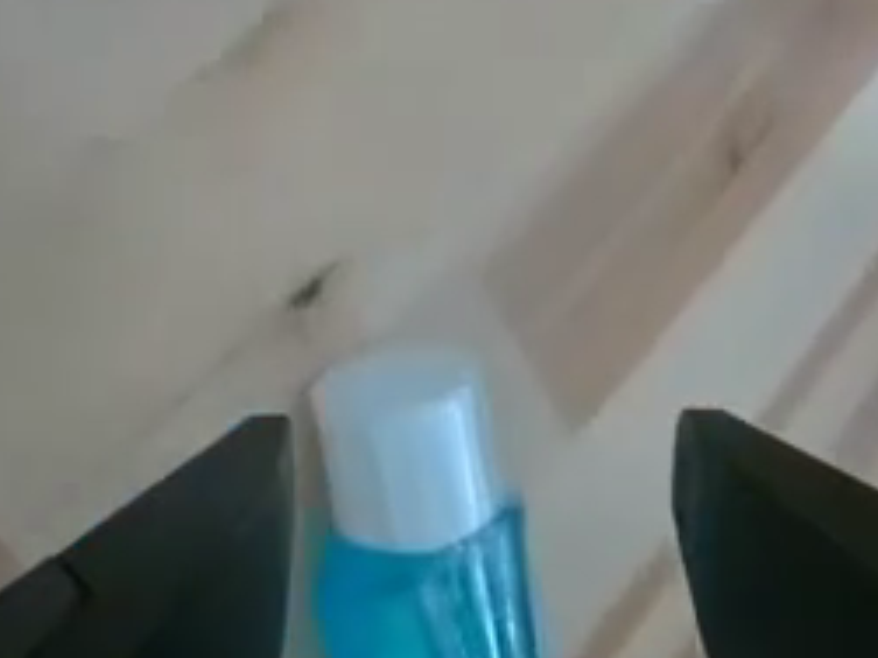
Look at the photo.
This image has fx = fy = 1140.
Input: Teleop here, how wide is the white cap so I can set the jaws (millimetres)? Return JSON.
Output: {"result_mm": 22}
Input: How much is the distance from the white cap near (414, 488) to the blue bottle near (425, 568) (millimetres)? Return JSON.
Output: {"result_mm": 11}
